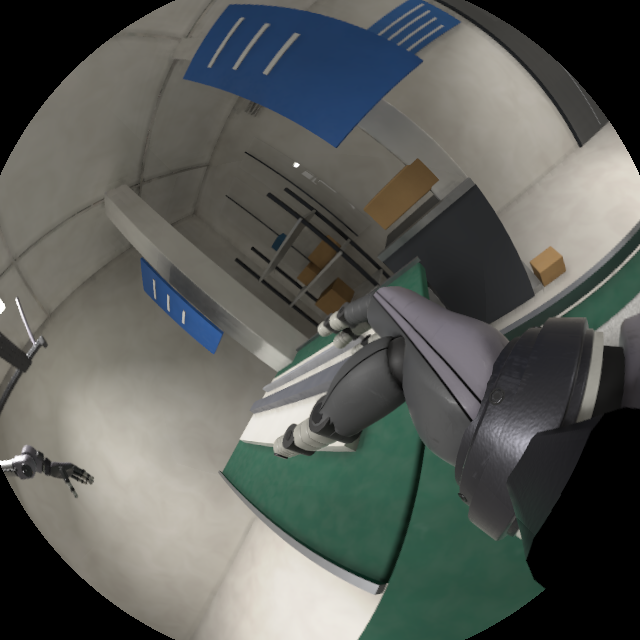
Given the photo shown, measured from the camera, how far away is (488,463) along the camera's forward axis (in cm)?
2.5

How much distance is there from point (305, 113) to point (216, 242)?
3.06 m

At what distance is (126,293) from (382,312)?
9.799 ft

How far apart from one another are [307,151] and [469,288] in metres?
2.23

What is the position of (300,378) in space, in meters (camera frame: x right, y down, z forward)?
(-0.094, 0.283, 0.994)

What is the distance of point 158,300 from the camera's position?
4.357ft

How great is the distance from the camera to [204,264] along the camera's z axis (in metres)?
1.45

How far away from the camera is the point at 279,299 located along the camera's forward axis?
127.60 inches

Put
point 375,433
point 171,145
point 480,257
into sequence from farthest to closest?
point 171,145
point 480,257
point 375,433

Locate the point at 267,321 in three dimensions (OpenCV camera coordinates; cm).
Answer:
(-39.5, 1.1, 156.0)

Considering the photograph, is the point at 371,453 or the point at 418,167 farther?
the point at 418,167

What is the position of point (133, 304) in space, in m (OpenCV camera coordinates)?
(-2.244, -0.186, 1.847)

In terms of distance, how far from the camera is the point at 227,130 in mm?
1866

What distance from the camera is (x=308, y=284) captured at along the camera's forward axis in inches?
92.27

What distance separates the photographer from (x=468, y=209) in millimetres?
768

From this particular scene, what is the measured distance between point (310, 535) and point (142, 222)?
2190 millimetres

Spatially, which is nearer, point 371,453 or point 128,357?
point 371,453

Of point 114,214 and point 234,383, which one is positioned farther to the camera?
point 234,383

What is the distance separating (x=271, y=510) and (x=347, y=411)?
0.69 meters

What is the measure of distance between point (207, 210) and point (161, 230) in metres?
1.97

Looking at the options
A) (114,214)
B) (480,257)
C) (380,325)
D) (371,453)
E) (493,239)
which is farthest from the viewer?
(114,214)

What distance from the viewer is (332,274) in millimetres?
2962

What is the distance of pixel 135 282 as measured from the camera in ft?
6.40
